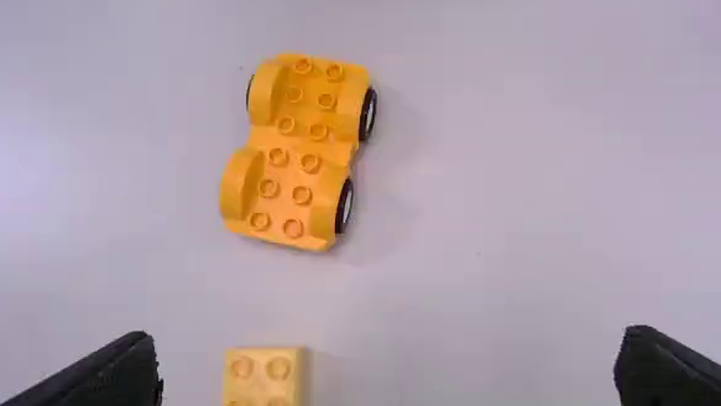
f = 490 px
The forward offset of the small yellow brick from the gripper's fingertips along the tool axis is 71 mm.
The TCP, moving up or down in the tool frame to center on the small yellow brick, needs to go 101 mm down.
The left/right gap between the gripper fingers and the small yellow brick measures 52 mm to the left.
